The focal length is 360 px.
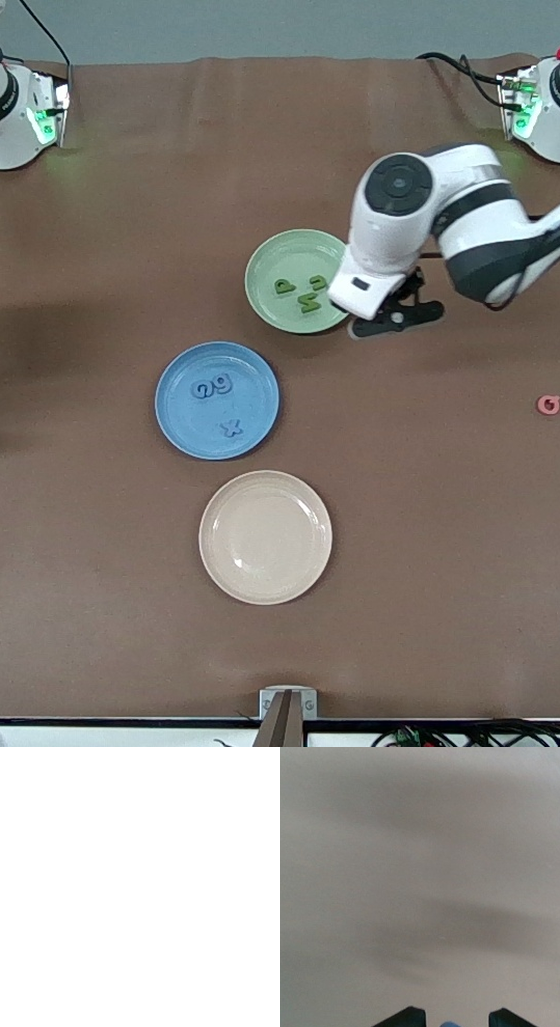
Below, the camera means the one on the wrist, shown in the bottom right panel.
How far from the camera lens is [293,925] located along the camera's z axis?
0.891ft

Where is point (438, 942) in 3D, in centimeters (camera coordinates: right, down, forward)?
(1.3, 3.8, 24.9)

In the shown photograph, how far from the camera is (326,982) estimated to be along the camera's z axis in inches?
11.03

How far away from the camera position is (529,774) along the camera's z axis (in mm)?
203

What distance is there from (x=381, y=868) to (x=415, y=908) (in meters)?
0.035

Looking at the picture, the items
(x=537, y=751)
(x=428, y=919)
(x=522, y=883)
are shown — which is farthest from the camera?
(x=428, y=919)

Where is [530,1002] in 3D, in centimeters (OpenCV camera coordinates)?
(7.7, 8.1, 24.7)

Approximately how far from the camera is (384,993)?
272 millimetres

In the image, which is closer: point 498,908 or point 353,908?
point 498,908

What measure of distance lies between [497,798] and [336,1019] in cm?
20.2

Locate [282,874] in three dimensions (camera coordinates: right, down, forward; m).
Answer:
(-0.090, -0.009, 0.261)

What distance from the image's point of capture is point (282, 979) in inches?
11.35

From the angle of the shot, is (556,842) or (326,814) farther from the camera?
(326,814)

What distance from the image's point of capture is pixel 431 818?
0.225 m

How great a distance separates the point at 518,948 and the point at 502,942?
0.012 meters

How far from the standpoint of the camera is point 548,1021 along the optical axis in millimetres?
248

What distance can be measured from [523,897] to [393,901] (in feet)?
0.282

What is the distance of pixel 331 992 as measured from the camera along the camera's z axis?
282 mm

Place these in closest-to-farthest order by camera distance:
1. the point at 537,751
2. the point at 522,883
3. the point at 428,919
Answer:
1. the point at 537,751
2. the point at 522,883
3. the point at 428,919

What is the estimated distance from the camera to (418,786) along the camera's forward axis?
22.1cm

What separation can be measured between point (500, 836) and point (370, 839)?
0.082 metres

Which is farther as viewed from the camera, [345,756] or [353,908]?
[353,908]

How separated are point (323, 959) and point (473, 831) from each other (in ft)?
0.463
